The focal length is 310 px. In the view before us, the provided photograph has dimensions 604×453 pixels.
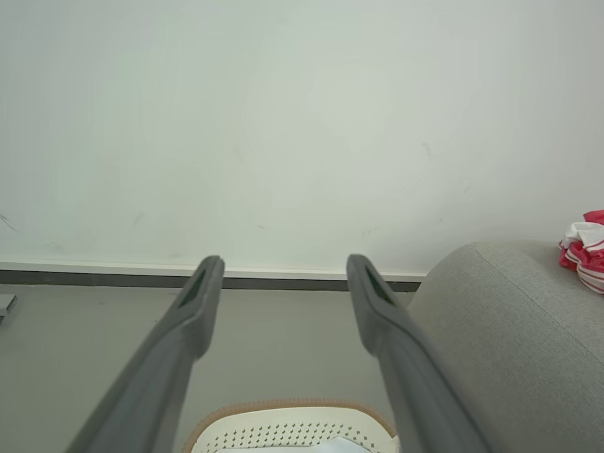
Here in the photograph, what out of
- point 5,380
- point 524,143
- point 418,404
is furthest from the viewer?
point 524,143

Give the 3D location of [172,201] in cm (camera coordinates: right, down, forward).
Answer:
(-28.4, -5.7, 66.0)

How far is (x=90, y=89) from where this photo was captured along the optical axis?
1.705 feet

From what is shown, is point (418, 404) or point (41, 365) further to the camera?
point (41, 365)

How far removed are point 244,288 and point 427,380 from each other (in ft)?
2.617

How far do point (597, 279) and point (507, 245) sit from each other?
147 mm

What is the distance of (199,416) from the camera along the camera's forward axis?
0.518 meters

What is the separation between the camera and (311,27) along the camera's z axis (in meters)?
0.561

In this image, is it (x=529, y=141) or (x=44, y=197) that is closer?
(x=44, y=197)

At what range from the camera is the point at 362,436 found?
18.23 inches

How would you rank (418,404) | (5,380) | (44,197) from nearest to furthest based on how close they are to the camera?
(418,404) → (5,380) → (44,197)

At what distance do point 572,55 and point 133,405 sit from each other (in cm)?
98.7

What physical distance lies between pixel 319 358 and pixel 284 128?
51.1cm

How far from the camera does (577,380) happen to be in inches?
15.41

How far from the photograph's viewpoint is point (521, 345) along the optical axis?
457 mm

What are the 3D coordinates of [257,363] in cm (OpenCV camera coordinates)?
(-9.5, 29.5, 64.5)

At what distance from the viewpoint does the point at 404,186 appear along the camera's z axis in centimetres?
78.0

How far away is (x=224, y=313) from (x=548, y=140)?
2.999ft

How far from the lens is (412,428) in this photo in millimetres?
60

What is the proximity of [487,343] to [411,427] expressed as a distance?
540 millimetres

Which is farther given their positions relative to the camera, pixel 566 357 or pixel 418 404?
pixel 566 357

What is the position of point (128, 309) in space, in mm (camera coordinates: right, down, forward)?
(-405, 195, 679)

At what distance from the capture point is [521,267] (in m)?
0.532
